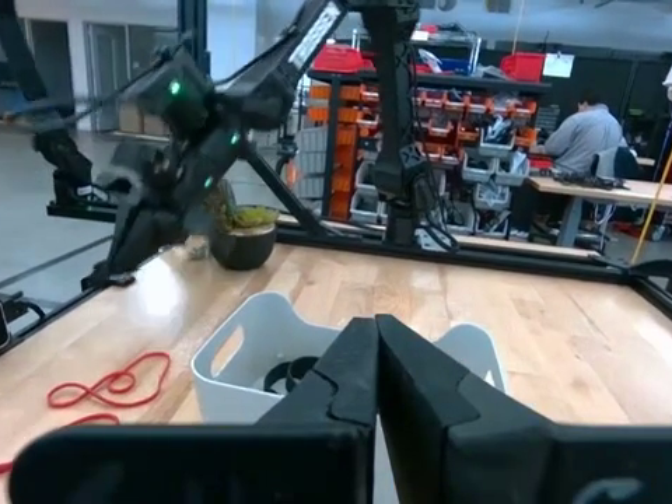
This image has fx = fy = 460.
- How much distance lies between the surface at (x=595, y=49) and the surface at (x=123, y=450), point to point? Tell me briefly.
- The distance separating the surface at (x=595, y=49) and the surface at (x=123, y=450) is roughly 448.5 cm.
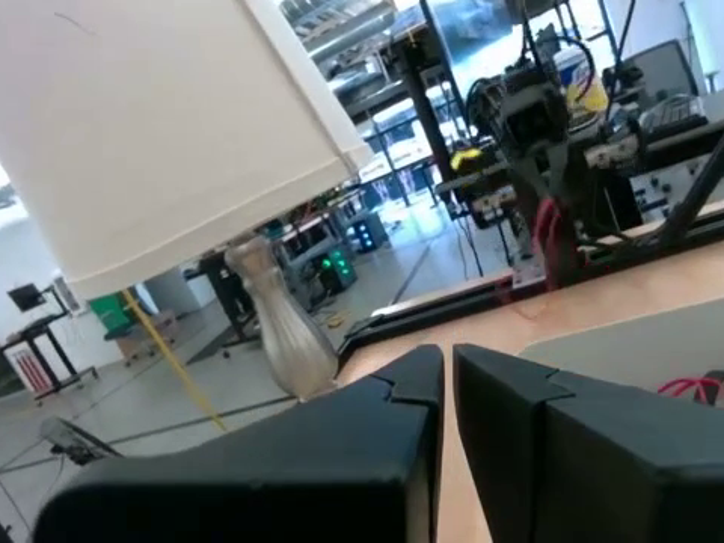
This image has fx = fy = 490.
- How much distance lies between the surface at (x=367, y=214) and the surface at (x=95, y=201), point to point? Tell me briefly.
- The distance separating the surface at (x=367, y=214) and the surface at (x=95, y=201) is roughly 465.0 cm.
